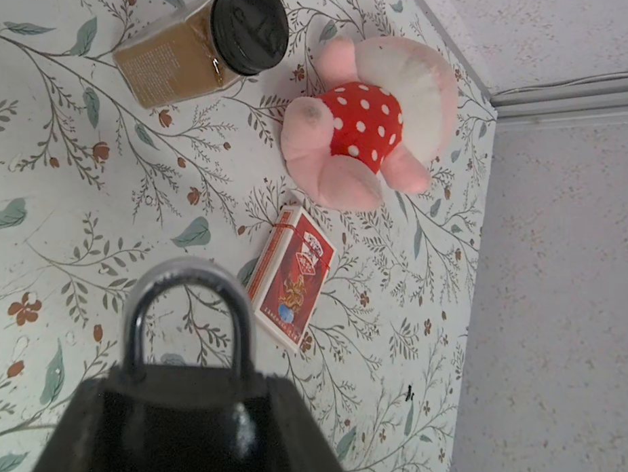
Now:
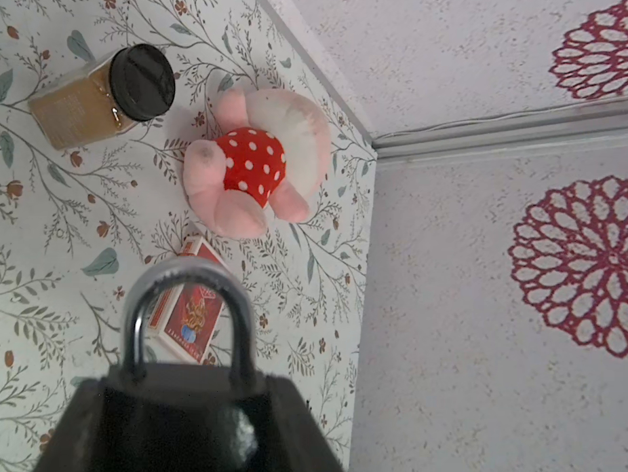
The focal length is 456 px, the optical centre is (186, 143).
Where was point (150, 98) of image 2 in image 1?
[252, 48]
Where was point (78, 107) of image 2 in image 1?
[172, 59]
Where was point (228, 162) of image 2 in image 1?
[337, 123]
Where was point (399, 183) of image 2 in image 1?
[523, 147]
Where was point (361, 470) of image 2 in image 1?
[464, 461]
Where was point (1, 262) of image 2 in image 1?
[88, 231]
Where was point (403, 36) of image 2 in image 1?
out of view
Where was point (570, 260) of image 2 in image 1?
out of view
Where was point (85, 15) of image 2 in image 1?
out of view
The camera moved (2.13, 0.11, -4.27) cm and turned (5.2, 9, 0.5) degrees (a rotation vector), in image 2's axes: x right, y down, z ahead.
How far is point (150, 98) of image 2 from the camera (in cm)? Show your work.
Same point in image 1: (252, 48)
Lens distortion: small, but non-square pixels can throw off triangulation
Estimated depth ≈ 27.3 cm
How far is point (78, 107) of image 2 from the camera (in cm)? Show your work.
Same point in image 1: (172, 59)
Lens distortion: small
With the camera's turn undone = (172, 59) rotated by (-5.2, -9, -0.5) degrees = (99, 101)
Disparity in x = 99 − 78 = 21 px
Pixels from centre = 99 − 186 = -87 px
Depth = (focal length × move right − pixels from centre × move ahead) ÷ disparity = (456 × 2.13 − (-87) × (-4.27)) ÷ 21 = (971.28 − 371.49) ÷ 21 = 599.79 ÷ 21 = 28.6 cm
